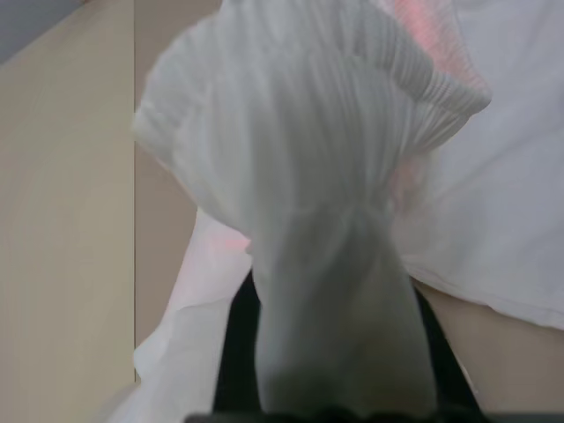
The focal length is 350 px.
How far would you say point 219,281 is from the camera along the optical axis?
7.65 inches

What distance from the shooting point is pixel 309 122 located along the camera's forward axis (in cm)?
8.9

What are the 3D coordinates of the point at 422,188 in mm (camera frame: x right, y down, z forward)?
(80, -13, 192)

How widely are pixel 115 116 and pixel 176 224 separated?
18.9 cm

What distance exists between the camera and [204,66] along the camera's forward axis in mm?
95

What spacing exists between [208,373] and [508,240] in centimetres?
16.1

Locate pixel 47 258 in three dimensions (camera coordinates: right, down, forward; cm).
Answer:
(-22.5, 4.6, 33.2)

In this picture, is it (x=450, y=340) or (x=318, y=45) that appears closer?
(x=318, y=45)

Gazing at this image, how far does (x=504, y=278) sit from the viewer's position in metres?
0.16

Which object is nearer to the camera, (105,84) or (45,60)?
(105,84)

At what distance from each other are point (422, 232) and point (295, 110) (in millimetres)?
127

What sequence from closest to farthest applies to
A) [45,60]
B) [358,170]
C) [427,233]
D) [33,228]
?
[358,170] < [427,233] < [33,228] < [45,60]

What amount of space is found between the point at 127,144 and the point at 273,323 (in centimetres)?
32.6

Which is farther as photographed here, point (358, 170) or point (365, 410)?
point (358, 170)

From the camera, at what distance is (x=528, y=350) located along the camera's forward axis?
153 mm

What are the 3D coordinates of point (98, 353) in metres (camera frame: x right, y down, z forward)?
(-0.136, 0.107, 0.257)

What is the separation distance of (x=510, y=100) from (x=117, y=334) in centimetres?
30.1

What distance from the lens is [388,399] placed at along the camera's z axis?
0.238 ft

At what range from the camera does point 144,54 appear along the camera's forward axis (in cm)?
41.1

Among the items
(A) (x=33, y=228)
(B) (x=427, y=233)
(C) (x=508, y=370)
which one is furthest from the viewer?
(A) (x=33, y=228)

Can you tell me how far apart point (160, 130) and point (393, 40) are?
75 millimetres

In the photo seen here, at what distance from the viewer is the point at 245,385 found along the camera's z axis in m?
0.07

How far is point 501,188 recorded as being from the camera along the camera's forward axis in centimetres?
18.0
